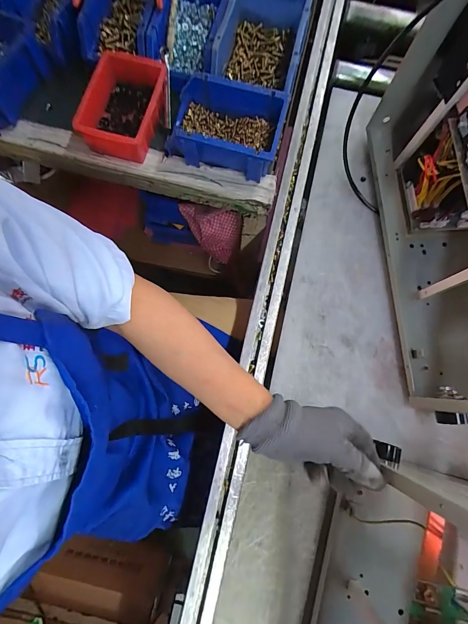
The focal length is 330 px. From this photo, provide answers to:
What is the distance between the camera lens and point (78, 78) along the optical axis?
1.769ft

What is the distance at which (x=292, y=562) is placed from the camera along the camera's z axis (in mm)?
428

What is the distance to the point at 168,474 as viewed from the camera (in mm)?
538

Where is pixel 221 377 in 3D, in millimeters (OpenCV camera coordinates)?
(-13, 66, 332)

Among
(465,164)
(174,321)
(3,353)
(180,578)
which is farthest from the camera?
(180,578)

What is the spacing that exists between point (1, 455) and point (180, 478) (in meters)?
0.393

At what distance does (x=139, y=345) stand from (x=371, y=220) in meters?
0.401

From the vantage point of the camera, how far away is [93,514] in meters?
0.480

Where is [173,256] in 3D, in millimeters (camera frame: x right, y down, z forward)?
(-156, -143, 859)

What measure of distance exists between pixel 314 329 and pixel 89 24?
0.570m

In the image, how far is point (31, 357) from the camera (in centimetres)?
23.8

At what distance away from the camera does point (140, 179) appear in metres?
0.519

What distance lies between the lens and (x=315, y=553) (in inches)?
16.93

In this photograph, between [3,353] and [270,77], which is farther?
[270,77]

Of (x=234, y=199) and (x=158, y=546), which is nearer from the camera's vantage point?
(x=234, y=199)

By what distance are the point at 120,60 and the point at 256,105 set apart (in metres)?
0.221

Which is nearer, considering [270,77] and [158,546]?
[270,77]

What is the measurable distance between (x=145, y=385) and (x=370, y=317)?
14.29 inches

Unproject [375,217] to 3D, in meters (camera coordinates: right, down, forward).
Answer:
(0.224, -0.151, 0.525)

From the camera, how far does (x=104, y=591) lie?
81.6 centimetres

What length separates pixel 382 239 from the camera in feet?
1.701

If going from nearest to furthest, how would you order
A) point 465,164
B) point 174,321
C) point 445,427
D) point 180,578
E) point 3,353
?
1. point 3,353
2. point 174,321
3. point 465,164
4. point 445,427
5. point 180,578

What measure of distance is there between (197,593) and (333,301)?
42.9 cm
